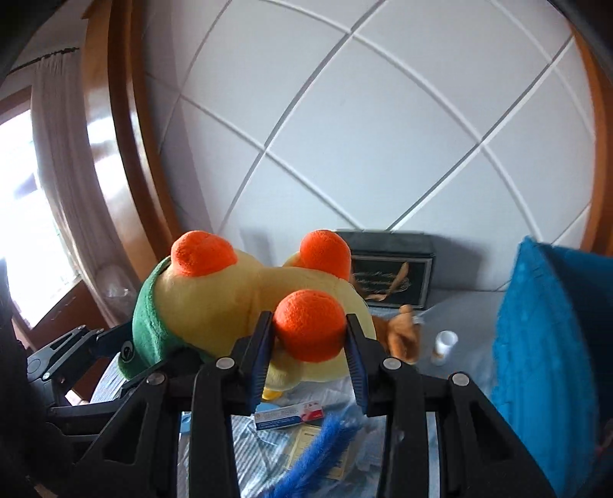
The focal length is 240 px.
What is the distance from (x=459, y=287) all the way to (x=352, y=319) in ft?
2.34

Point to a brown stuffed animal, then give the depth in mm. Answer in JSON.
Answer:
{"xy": [399, 333], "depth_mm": 429}

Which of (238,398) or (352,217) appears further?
(352,217)

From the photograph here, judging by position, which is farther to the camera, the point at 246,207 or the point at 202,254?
the point at 246,207

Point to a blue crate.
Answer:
(548, 364)

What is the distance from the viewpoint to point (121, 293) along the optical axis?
1105 millimetres

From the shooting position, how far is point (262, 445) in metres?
0.35

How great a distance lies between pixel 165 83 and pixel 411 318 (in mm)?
1080

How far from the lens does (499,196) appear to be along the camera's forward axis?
1.499 ft

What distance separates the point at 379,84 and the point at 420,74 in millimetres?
108

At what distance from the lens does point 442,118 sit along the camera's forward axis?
42.5 cm

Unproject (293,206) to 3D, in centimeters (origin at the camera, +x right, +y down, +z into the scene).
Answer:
(-3.8, -16.0, 70.0)

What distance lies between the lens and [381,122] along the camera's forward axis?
489mm

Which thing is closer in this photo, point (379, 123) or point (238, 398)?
point (238, 398)

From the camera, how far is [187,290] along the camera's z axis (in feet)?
0.40

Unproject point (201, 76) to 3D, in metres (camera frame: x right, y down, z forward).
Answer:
(-0.341, -0.596, 0.537)

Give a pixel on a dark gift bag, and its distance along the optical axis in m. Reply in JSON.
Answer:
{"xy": [391, 276], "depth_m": 0.557}

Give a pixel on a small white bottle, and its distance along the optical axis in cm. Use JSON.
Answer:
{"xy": [444, 344], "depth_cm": 39.9}

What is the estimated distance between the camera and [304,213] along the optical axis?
2.302ft

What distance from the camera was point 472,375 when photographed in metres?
0.38

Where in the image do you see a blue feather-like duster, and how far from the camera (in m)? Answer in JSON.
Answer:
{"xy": [322, 452], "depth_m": 0.296}

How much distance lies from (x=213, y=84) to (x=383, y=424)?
990 millimetres

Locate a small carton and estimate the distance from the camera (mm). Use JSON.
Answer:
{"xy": [289, 416], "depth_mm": 378}
